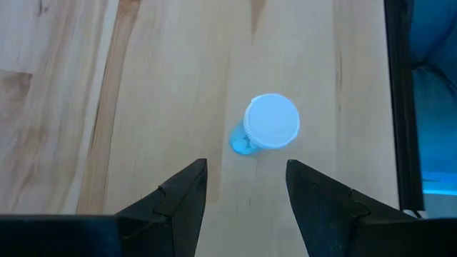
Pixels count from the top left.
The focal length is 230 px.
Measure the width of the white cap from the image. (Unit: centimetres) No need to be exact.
around 3 centimeters
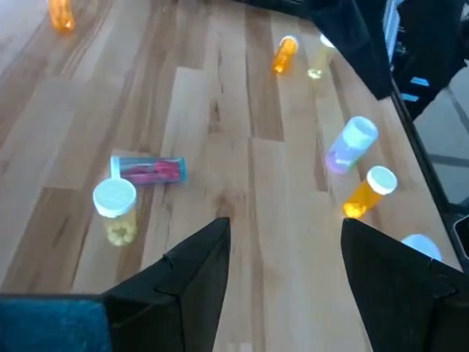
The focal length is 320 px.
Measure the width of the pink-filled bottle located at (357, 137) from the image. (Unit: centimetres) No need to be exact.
around 3 centimeters
